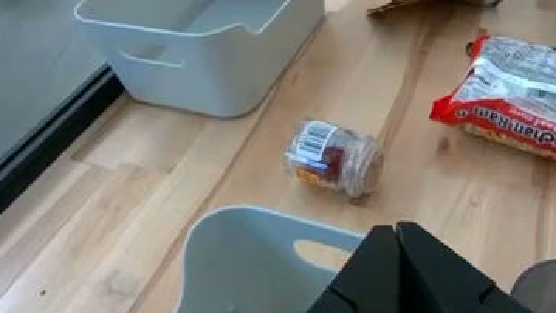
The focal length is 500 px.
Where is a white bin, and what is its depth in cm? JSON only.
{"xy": [203, 19], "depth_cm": 49.2}
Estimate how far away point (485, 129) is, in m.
0.335
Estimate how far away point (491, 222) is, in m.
0.307
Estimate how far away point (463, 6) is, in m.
0.479
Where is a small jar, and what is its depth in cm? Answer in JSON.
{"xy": [333, 158], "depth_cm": 31.1}
